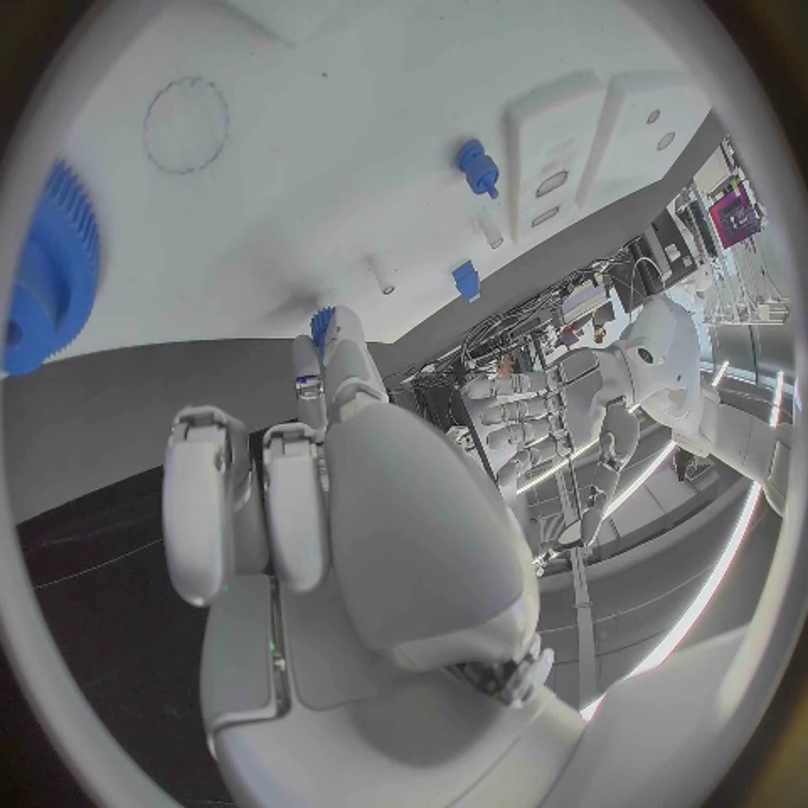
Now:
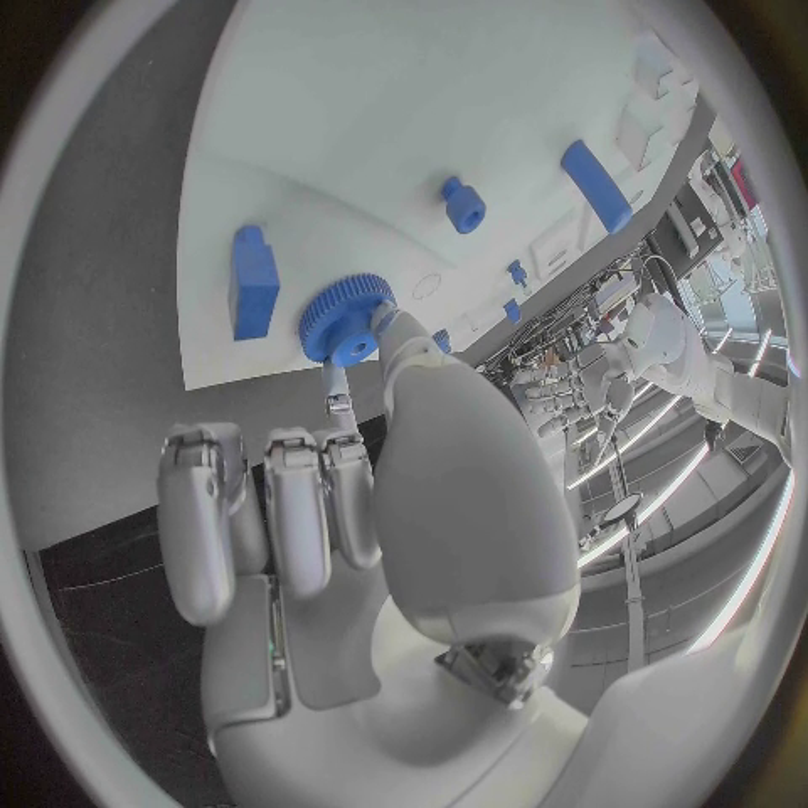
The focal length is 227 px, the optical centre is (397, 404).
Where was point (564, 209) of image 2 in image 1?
[584, 59]
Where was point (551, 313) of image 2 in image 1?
[515, 312]
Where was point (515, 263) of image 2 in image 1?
[478, 148]
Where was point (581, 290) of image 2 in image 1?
[551, 290]
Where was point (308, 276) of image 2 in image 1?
out of view
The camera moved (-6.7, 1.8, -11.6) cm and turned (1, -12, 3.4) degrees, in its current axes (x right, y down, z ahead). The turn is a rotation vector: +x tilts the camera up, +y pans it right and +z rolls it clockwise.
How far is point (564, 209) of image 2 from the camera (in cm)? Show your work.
In image 1: (584, 59)
Lens distortion: too large to triangulate
Estimated depth ≈ 12.9 cm
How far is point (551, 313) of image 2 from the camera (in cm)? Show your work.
In image 1: (515, 312)
Lens distortion: too large to triangulate
Estimated depth ≈ 54.3 cm
